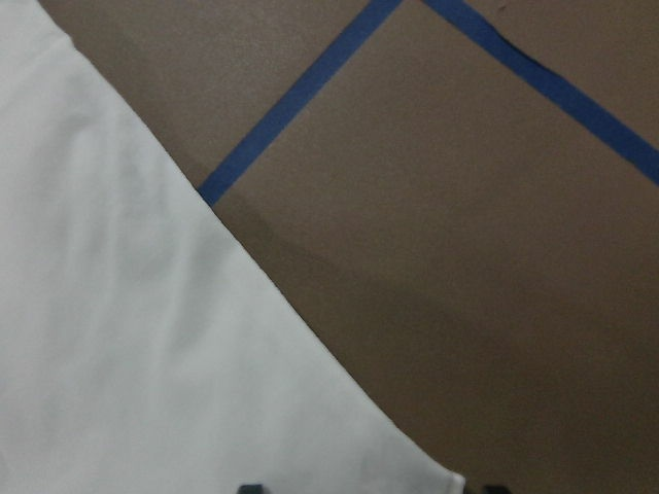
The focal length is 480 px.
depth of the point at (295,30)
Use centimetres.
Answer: Roughly 19.9 centimetres.
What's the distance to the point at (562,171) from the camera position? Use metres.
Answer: Roughly 0.176 metres.
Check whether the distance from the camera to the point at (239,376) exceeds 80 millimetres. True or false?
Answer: True.
